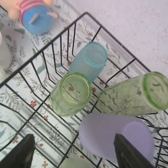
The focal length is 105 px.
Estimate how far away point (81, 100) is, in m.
0.183
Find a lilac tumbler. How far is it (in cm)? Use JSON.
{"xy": [107, 134], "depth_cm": 15.9}
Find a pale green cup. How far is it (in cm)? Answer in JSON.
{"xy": [73, 167], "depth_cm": 19.5}
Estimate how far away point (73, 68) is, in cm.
23.6
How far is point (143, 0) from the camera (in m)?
0.292
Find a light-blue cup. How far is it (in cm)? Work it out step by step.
Pixel: (90, 60)
Endpoints: (77, 54), (102, 70)
Apparent size = sqrt((102 - 77)**2 + (70 - 54)**2) = 30 px
Real size ~ 6.0 cm
Depth = focal length * real size / apparent size = 105 * 6.0 / 30 = 21.0 cm
